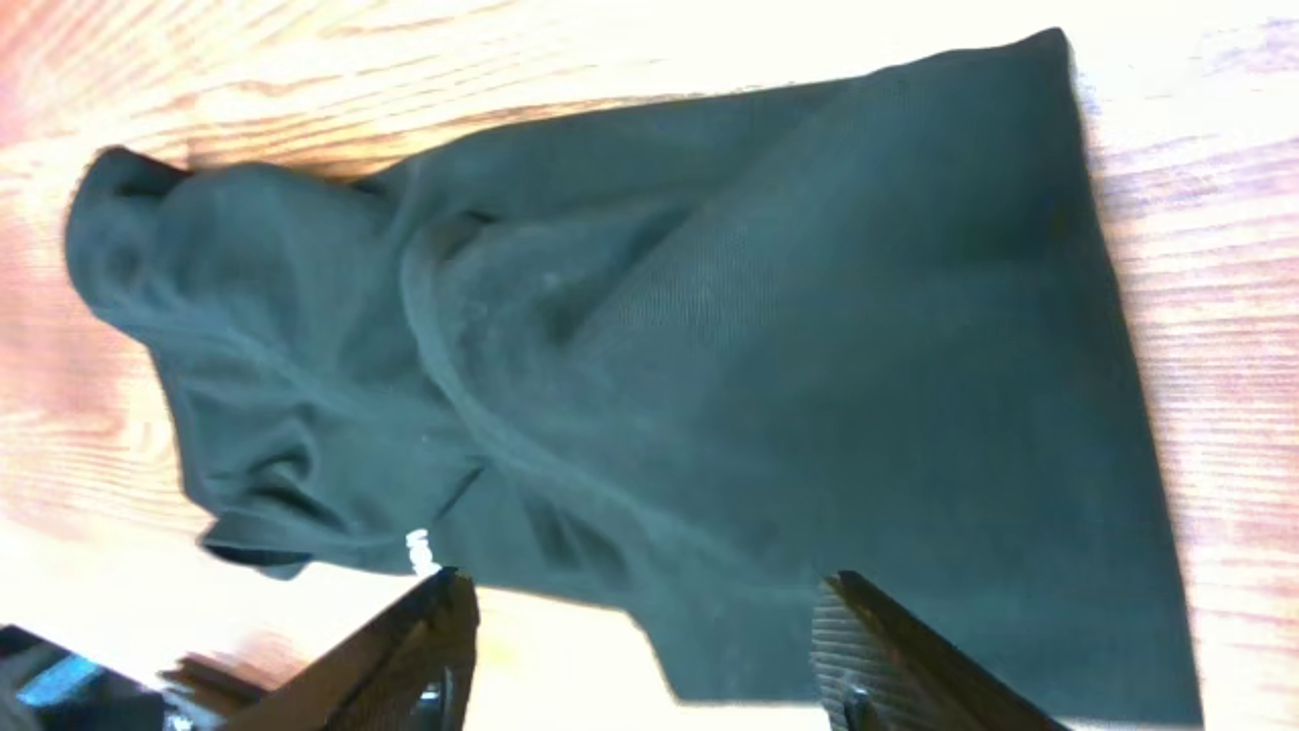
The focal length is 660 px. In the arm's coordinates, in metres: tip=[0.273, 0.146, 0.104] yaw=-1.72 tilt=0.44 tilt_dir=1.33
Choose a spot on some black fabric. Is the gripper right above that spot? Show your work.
Black fabric: at (693, 346)
Going straight down, the gripper lands at: (796, 377)
Error right in the picture: about -0.025 m
Error up in the picture: about 0.007 m
Picture right, in the arm's axes = (cos(yaw), sin(yaw)) = (cos(-1.72), sin(-1.72)) = (-0.149, -0.989)
Picture up, in the arm's axes = (-sin(yaw), cos(yaw)) = (0.989, -0.149)
Move = error right * picture right + error up * picture up = -0.025 * (-0.149, -0.989) + 0.007 * (0.989, -0.149) = (0.011, 0.024) m
New position = tip + move = (0.273, 0.146) + (0.011, 0.024) = (0.284, 0.170) m
Length of the move = sqrt(0.011^2 + 0.024^2) = 0.026 m
Lined up (within 0.02 m)? 0.026 >= 0.02, so no
